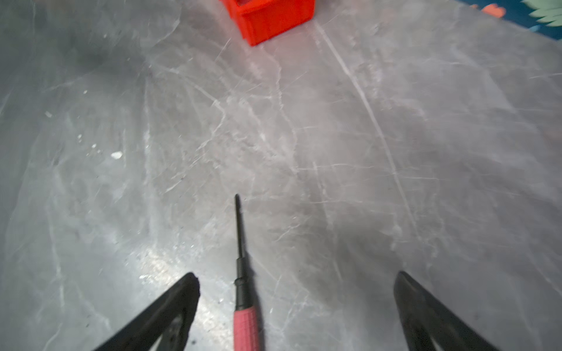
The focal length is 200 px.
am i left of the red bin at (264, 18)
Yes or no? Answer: No
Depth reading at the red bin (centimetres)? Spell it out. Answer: Twenty-eight centimetres
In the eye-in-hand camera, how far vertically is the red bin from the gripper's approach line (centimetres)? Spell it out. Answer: Up: fourteen centimetres
